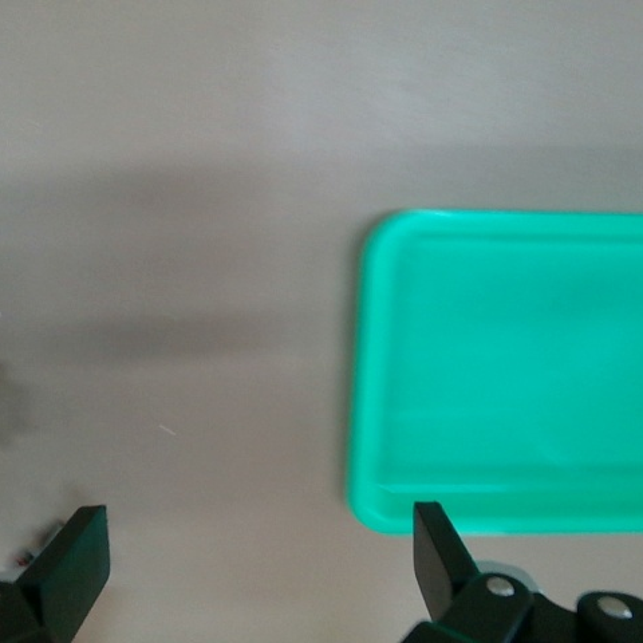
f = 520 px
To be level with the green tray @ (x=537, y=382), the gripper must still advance 0.251 m.
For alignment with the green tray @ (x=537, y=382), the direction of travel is right.
